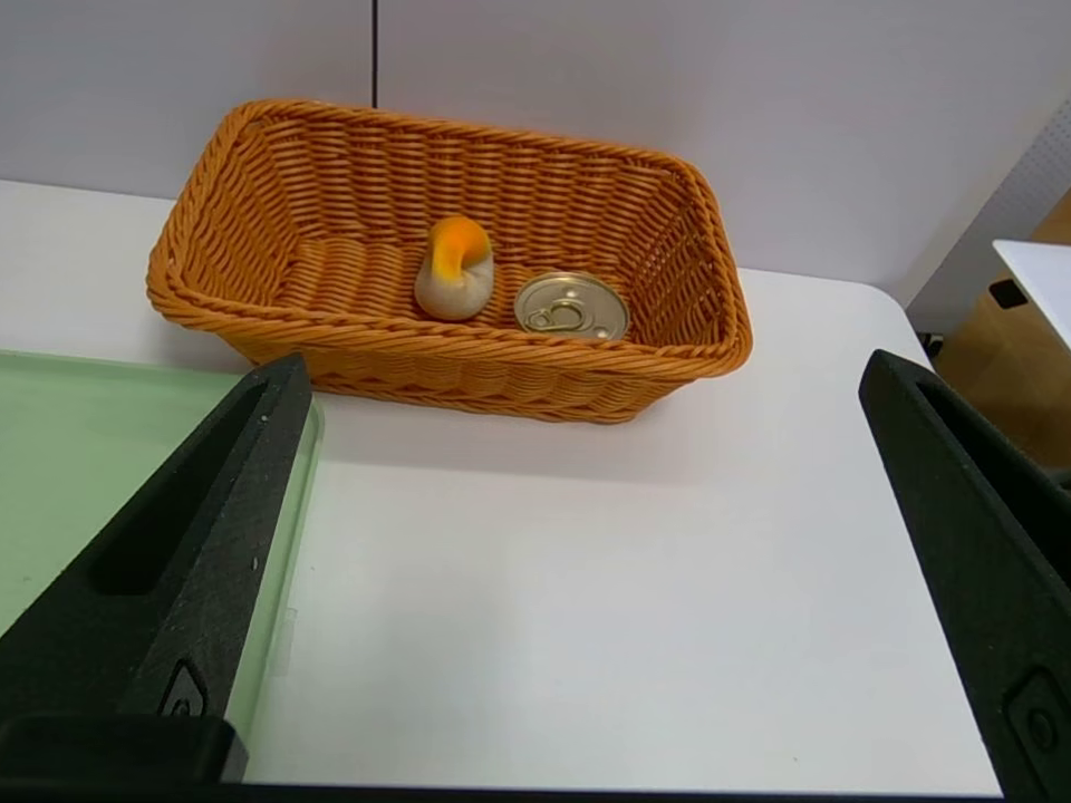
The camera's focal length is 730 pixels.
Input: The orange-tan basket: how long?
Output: ~0.296 meters
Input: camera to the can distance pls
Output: ~0.424 meters
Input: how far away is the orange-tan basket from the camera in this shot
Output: ~0.466 meters
